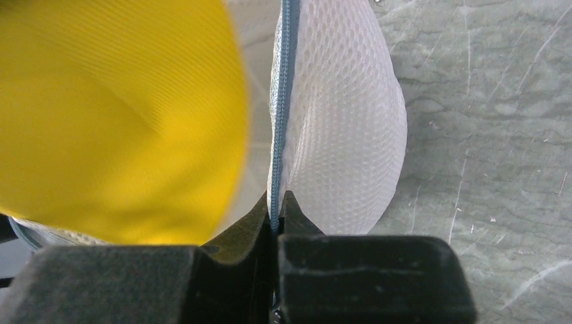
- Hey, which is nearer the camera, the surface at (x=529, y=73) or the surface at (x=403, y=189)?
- The surface at (x=529, y=73)
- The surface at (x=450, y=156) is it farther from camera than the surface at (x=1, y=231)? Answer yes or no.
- No
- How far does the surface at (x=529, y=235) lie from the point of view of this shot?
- 16 centimetres
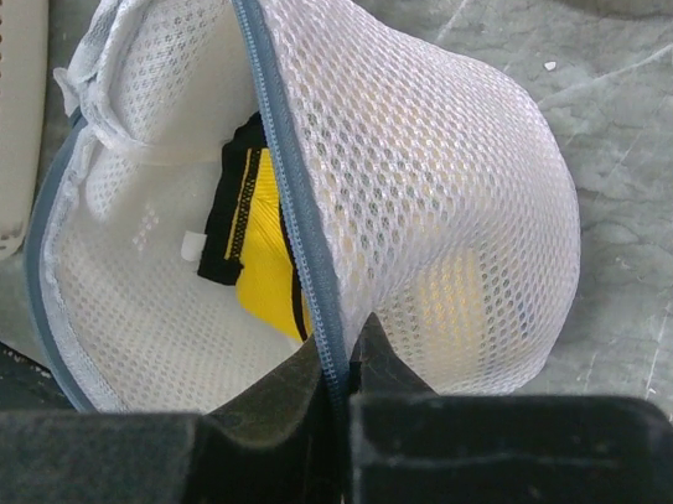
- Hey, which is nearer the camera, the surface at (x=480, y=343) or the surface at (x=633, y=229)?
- The surface at (x=480, y=343)
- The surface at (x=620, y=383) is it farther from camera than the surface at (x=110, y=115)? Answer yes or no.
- Yes
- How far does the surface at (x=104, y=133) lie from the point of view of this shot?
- 19 centimetres
